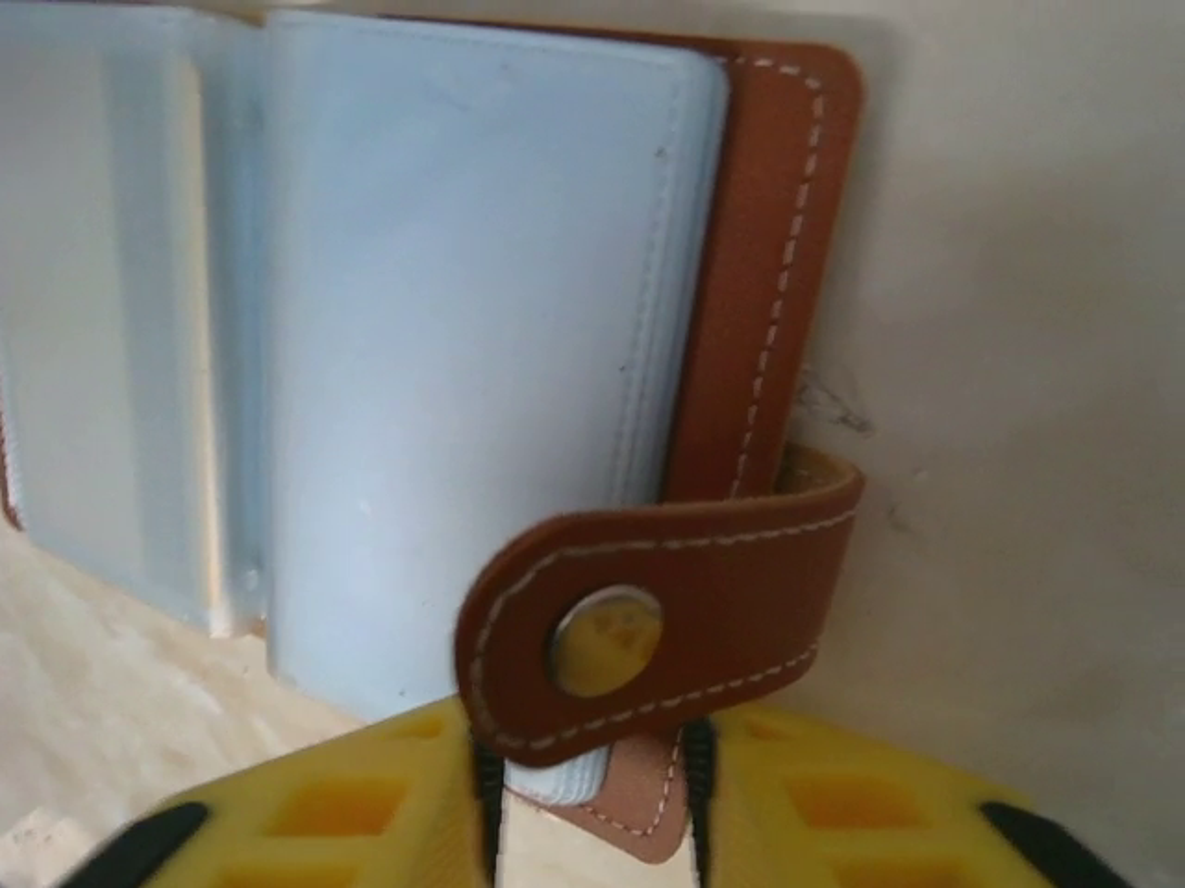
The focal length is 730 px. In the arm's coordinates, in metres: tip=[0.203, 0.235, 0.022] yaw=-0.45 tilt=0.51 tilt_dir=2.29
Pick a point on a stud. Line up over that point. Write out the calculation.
Stud: pixel (600, 642)
Spot straight below the gripper: (604, 718)
Offset right in the image ~ 0.012 m
Offset up in the image ~ 0.027 m
Image right, in the arm's axes = (cos(yaw), sin(yaw)) = (cos(-0.45), sin(-0.45)) = (0.900, -0.435)
Image up, in the arm's axes = (-sin(yaw), cos(yaw)) = (0.435, 0.900)
Move = offset right * image right + offset up * image up = 0.012 * (0.900, -0.435) + 0.027 * (0.435, 0.900) = (0.023, 0.019) m
Target = tip + move = (0.203, 0.235) + (0.023, 0.019) = (0.226, 0.254) m
Length of the move = sqrt(0.023**2 + 0.019**2) = 0.030 m
Lined up already (within 0.02 m)? 0.030 >= 0.02, so no
